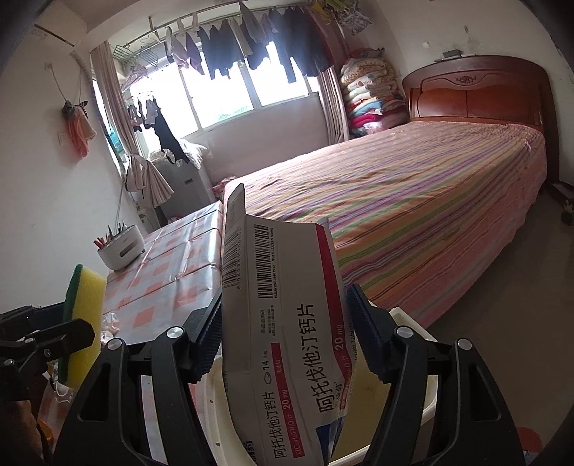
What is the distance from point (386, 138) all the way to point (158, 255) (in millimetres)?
1438

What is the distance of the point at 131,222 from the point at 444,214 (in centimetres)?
184.9

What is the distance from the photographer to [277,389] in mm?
76

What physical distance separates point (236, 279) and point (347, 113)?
2934 mm

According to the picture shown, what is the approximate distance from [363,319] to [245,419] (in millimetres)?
67

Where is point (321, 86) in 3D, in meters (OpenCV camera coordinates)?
(0.430, -1.936, 2.398)

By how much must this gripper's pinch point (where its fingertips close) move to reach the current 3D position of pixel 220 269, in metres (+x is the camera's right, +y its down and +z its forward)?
(-0.156, 0.043, 0.353)

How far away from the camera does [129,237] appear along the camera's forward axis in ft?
2.328

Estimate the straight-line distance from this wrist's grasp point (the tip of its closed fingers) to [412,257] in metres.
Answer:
0.365

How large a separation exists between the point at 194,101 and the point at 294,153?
1.500 metres

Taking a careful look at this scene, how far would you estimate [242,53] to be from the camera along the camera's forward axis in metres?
1.669

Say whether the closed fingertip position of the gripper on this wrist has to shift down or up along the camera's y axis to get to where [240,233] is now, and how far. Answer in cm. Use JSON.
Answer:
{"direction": "up", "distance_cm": 3.7}

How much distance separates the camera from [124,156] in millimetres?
1402

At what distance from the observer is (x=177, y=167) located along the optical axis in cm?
190.3

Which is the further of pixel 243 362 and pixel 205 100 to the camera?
pixel 205 100

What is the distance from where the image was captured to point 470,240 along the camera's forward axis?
1.463 ft

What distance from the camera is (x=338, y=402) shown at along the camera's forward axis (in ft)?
0.263

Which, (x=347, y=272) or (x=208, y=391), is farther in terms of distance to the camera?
(x=347, y=272)

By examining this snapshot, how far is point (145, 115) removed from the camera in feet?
4.738

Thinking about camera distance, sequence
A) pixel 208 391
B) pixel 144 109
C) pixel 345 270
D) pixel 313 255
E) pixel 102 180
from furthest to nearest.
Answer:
pixel 144 109
pixel 102 180
pixel 345 270
pixel 208 391
pixel 313 255

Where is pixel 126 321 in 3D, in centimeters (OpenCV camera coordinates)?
(-36.0, 19.3, 36.3)

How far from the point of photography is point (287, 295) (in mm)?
97

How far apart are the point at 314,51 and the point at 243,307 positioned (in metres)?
2.721

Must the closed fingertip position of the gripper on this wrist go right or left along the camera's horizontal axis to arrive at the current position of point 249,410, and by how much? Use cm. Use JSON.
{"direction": "left", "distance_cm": 1.7}

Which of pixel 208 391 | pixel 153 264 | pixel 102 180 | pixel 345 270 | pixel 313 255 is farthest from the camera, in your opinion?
pixel 102 180

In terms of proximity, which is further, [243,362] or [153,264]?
[153,264]

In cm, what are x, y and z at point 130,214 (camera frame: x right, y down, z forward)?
(-124.7, -15.9, 141.7)
